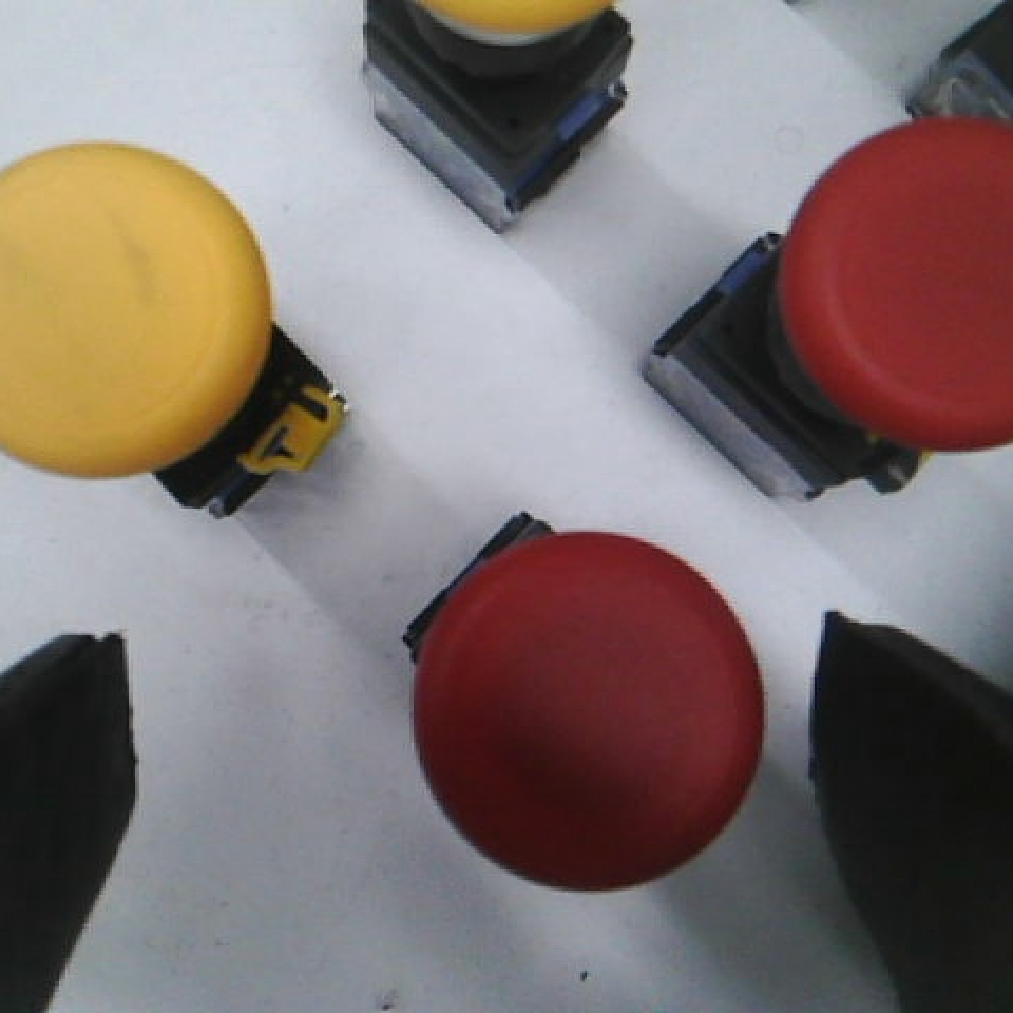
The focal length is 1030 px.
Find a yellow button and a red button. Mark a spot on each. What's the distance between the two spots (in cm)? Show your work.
Yellow button: at (98, 290), depth ~ 11.5 cm
Red button: at (589, 686), depth ~ 11.0 cm
Difference across the image ~ 6.9 cm
Depth difference = 11.5 - 11.0 = 0.5 cm
Straight-line distance = sqrt(difference across the image**2 + depth difference**2) = sqrt(6.9**2 + 0.5**2) = 6.9 cm
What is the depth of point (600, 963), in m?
0.18
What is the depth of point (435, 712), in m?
0.11
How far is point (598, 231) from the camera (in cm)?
19.2
